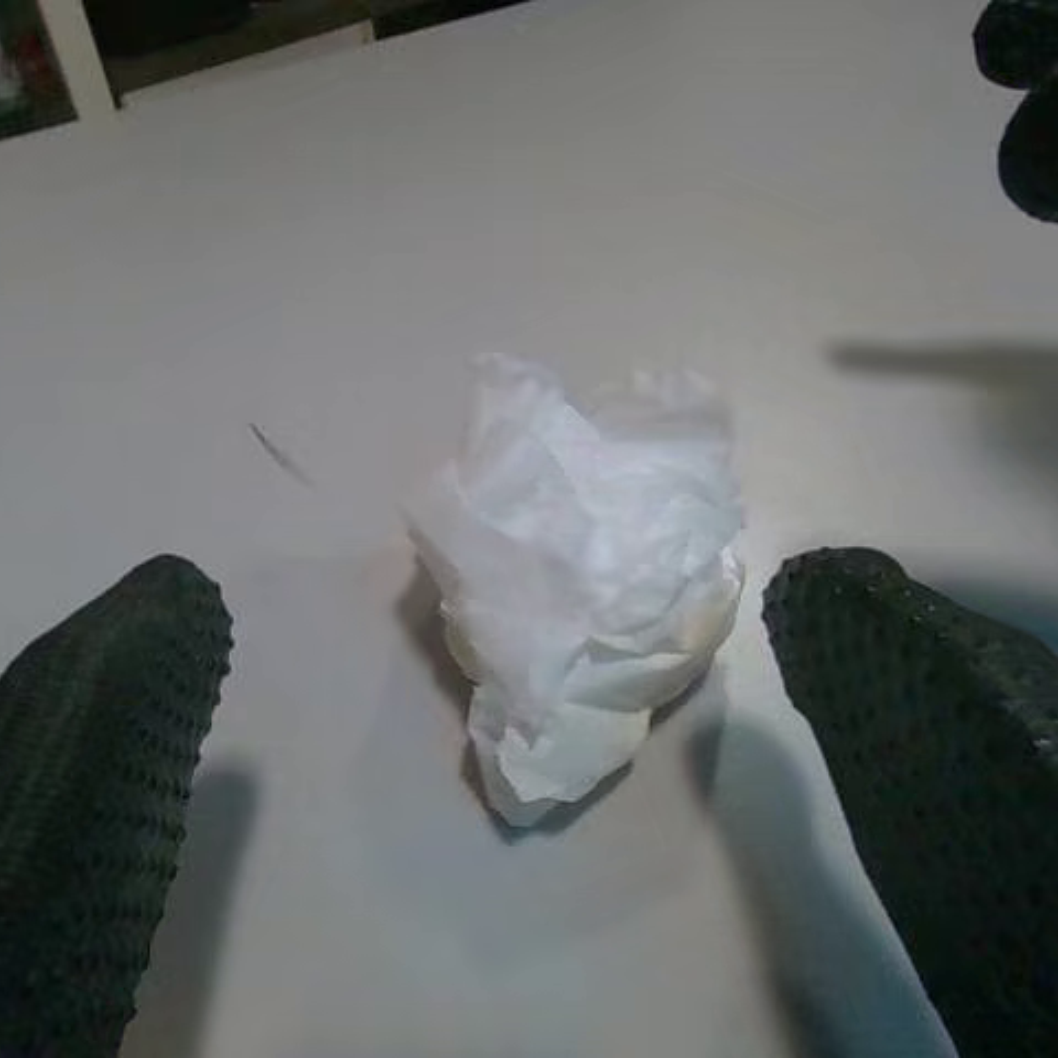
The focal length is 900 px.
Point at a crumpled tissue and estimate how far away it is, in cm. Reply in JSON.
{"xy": [589, 574], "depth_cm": 11.6}
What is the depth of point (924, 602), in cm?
8.0
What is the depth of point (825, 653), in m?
0.09
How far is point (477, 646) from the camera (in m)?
0.12
